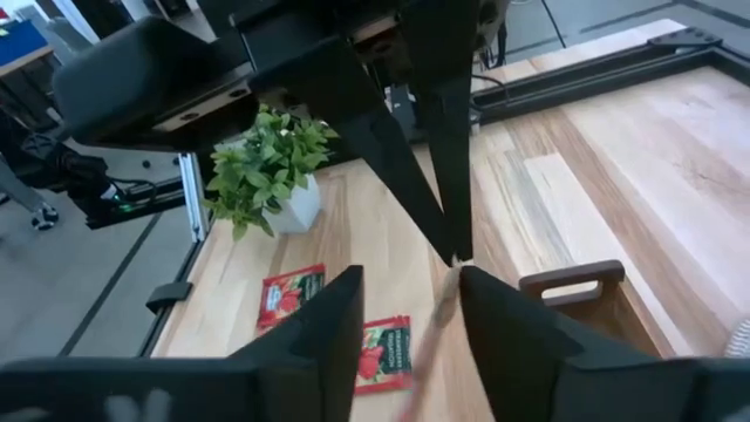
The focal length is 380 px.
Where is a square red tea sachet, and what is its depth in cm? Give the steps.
Location: (383, 371)
Edge pixels: (383, 320), (383, 390)
Size in pixels = 390 - 320 = 70 px
Actual size ≈ 6.3 cm
Depth = focal length × actual size / size in pixels = 380 × 6.3 / 70 = 34.2 cm
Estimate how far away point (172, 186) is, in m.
0.68
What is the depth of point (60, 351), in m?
1.81
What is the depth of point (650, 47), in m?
0.53
